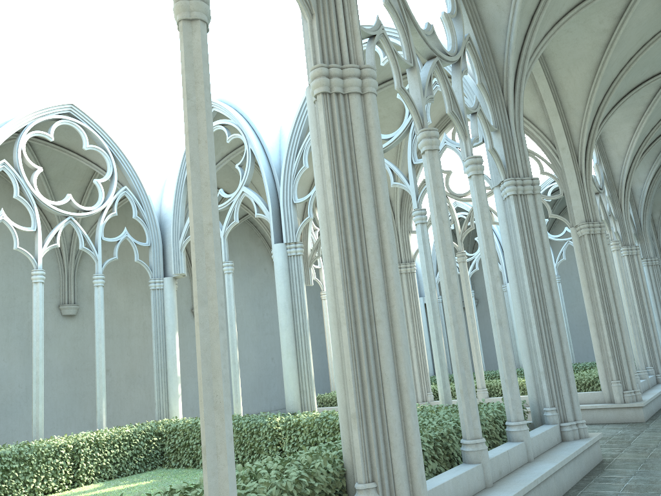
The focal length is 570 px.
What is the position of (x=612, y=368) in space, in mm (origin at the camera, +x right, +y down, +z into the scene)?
(5655, 2416, 11489)

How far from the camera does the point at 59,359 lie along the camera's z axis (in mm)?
15330

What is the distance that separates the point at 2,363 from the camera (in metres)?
14.2

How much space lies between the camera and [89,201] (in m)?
16.1

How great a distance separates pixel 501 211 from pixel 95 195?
1187 cm

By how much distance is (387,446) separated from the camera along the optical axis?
4167 mm

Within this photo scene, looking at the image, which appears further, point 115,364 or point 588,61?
point 115,364

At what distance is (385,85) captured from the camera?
40.6 ft

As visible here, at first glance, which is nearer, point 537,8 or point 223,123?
point 537,8

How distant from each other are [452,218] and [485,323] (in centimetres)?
1350

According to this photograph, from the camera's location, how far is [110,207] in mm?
16622

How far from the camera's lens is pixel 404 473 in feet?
13.6

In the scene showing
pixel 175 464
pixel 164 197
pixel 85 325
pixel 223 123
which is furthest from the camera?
pixel 85 325

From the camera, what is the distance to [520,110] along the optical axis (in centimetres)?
875

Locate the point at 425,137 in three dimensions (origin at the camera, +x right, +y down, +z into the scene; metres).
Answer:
(1.03, -1.20, 6.24)

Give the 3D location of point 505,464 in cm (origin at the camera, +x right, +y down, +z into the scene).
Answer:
(183, 225, 597)

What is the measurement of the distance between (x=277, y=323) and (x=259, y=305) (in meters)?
1.17

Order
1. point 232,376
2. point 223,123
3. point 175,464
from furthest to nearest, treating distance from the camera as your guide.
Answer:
1. point 223,123
2. point 232,376
3. point 175,464

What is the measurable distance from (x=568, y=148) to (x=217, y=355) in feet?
36.7

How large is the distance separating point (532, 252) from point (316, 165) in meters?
4.55

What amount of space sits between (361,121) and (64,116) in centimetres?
970

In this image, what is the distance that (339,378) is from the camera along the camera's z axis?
14.8ft

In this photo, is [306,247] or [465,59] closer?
[465,59]
